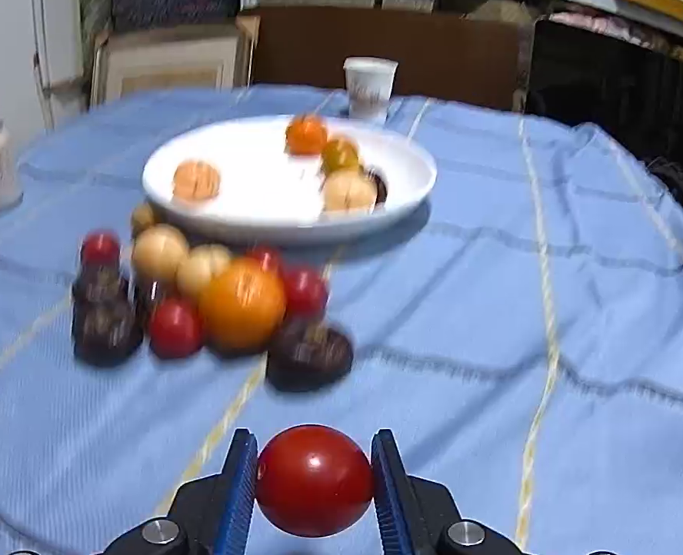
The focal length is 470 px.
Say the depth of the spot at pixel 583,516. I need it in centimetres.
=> The depth is 17.2 centimetres.
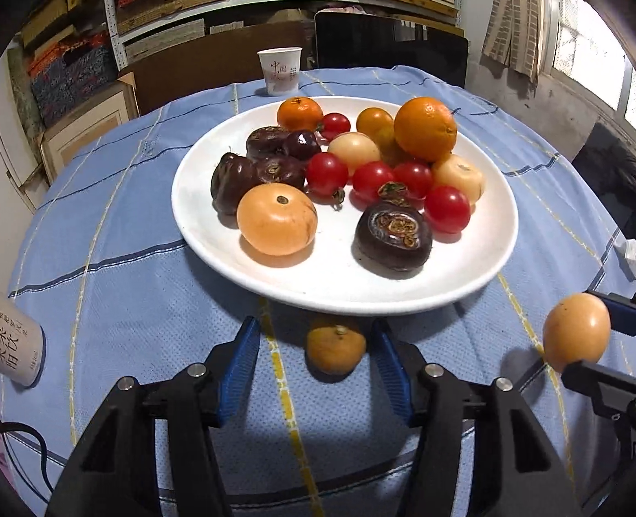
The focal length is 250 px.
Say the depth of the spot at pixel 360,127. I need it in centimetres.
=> The depth is 19.8 centimetres.
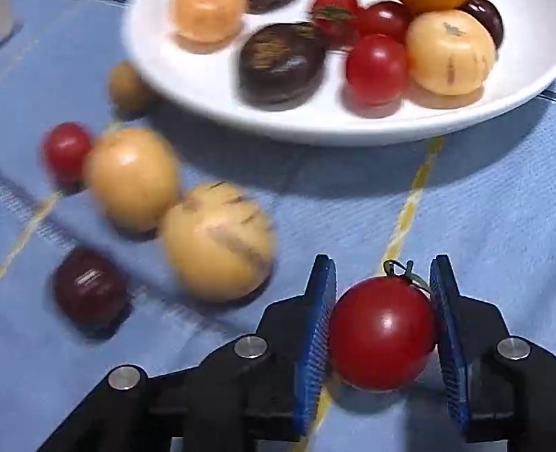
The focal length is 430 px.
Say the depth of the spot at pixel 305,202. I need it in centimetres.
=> The depth is 17.0 centimetres.
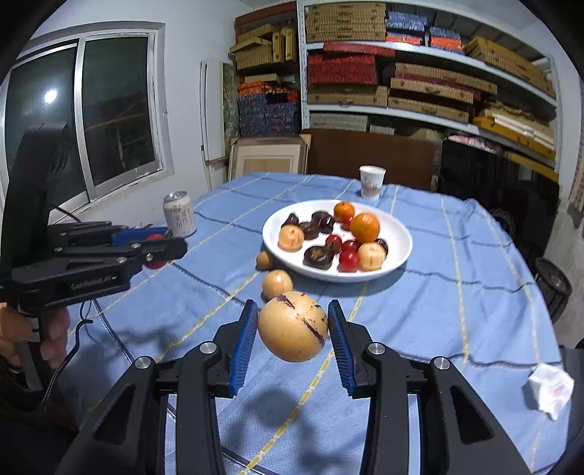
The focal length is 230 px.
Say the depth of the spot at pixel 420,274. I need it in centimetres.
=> The depth is 31.7 centimetres.
